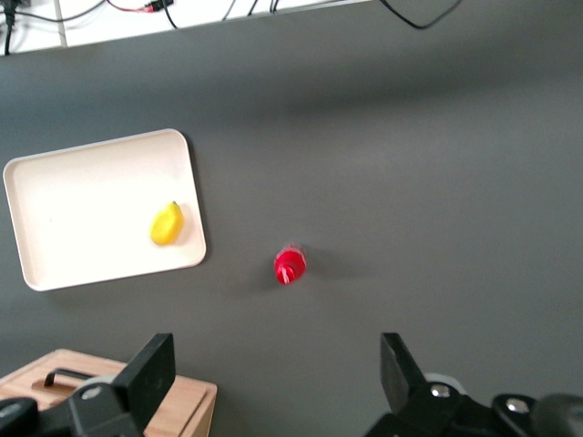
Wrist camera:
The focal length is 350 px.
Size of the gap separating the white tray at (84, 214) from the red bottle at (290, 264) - 6 inches
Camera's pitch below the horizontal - 87 degrees
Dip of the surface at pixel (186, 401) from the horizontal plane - 87 degrees
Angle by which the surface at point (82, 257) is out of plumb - 90 degrees
